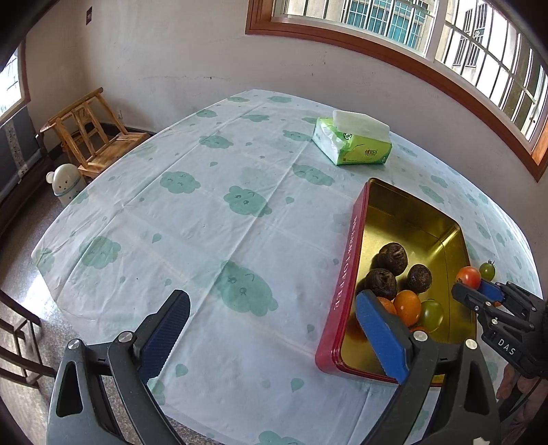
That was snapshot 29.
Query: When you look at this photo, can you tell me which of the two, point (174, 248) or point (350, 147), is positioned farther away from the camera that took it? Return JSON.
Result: {"value": "point (350, 147)"}
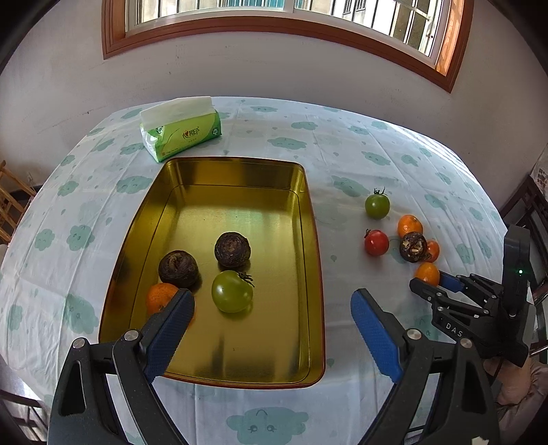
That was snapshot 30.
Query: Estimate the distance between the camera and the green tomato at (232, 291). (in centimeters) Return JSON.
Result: {"value_cm": 16.8}
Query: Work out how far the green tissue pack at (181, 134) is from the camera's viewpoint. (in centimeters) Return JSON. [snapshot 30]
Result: {"value_cm": 29.9}
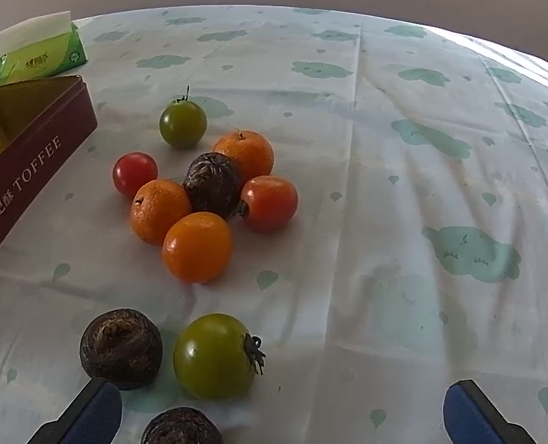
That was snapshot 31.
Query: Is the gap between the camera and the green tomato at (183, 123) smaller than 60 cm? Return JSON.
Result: {"value": true}
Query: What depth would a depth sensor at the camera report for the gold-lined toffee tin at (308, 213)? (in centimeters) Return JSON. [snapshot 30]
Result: {"value_cm": 21.2}
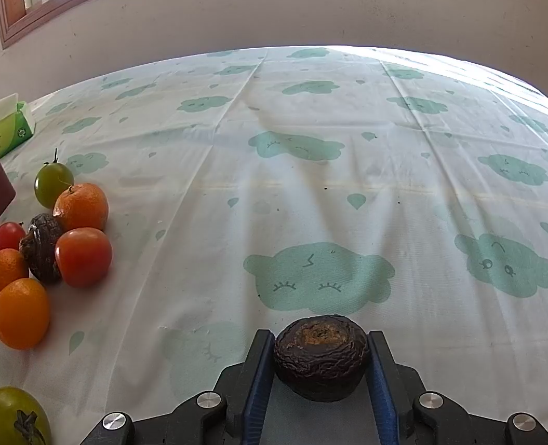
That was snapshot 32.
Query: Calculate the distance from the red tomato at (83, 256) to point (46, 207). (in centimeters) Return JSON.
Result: {"value_cm": 11.7}
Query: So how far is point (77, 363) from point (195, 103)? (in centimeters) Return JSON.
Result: {"value_cm": 29.2}
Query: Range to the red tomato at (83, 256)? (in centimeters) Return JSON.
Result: {"value_cm": 14.6}
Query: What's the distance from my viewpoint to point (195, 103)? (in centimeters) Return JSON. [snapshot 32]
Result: {"value_cm": 33.7}
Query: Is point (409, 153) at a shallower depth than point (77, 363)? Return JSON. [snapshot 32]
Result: {"value": false}
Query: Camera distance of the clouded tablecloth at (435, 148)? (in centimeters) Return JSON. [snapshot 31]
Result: {"value_cm": 29.1}
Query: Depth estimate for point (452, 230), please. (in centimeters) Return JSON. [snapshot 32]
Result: {"value_cm": 16.4}
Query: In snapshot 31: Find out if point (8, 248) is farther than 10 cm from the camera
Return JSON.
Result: {"value": true}
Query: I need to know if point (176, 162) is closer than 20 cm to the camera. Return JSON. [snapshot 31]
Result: {"value": false}
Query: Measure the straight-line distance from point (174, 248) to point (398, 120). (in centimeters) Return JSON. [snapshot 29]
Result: {"value_cm": 87.1}
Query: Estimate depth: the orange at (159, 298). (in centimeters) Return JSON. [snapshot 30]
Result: {"value_cm": 15.0}
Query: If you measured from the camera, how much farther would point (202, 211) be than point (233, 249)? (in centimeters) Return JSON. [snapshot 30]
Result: {"value_cm": 5.2}
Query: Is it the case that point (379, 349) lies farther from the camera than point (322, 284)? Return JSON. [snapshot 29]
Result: {"value": false}
